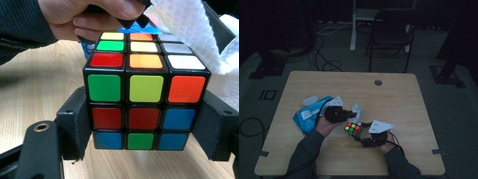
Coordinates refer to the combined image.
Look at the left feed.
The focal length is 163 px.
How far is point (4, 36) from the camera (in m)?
0.176
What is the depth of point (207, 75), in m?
0.073
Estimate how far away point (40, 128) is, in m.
0.067
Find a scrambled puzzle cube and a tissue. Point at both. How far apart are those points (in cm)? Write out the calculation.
Scrambled puzzle cube: at (145, 98), depth ≈ 8.0 cm
Tissue: at (228, 56), depth ≈ 12.1 cm
Gap across the image ≈ 7.4 cm
Depth gap = 12.1 − 8.0 = 4.1 cm
Total distance = √(gap across the image² + depth gap²) = √(7.4² + 4.1²) = 8.5 cm
